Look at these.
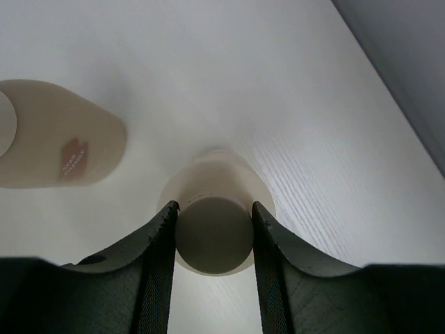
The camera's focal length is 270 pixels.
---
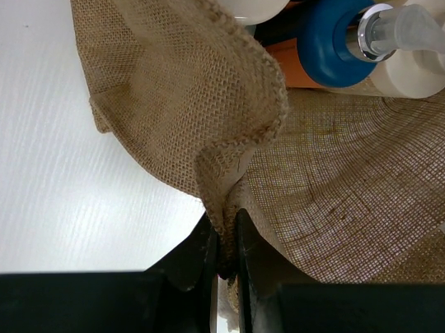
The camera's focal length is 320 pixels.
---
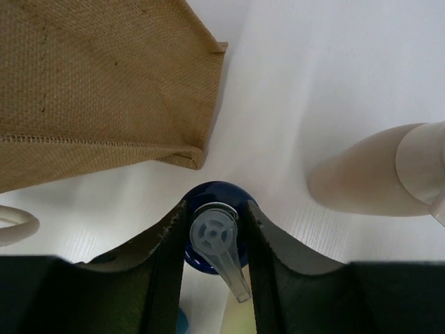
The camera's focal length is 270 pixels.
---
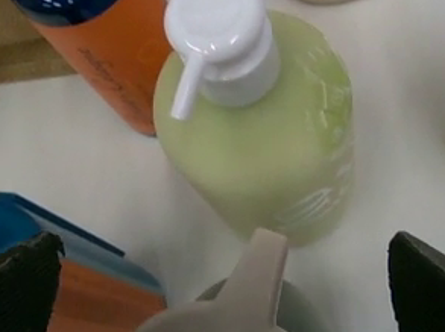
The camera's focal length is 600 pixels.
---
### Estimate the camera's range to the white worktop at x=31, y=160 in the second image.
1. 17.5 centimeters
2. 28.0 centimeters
2

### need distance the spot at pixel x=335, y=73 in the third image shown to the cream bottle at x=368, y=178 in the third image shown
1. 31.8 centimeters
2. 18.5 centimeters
2

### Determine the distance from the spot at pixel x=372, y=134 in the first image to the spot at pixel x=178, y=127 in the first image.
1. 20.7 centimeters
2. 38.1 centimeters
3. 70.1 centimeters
1

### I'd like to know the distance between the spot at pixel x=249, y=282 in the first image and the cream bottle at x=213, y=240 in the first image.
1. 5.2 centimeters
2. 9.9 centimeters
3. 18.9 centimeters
3

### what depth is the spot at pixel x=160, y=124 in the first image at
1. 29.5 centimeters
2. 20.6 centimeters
1

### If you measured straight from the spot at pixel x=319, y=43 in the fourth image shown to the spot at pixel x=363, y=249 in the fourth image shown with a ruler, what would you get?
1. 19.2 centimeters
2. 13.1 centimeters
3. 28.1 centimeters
2

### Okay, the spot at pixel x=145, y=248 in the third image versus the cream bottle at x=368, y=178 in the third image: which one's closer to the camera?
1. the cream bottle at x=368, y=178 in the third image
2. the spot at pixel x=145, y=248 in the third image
2

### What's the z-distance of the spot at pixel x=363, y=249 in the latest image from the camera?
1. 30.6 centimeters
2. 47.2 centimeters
1

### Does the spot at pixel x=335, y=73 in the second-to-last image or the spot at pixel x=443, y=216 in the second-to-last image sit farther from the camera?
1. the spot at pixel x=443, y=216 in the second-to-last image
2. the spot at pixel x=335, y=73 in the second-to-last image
2

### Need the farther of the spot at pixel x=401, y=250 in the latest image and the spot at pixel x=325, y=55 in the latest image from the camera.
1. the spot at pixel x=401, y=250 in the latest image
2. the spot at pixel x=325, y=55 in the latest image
2

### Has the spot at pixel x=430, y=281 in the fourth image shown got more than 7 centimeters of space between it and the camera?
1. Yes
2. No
1

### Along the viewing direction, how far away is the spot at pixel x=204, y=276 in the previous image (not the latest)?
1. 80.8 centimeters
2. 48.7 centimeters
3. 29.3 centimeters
3

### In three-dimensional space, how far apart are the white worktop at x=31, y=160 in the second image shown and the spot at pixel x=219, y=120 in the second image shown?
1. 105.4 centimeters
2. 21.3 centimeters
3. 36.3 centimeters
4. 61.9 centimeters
2

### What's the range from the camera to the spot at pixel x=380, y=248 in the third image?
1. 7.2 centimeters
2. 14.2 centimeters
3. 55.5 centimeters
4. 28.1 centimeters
4

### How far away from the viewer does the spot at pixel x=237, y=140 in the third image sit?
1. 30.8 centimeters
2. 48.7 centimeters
1

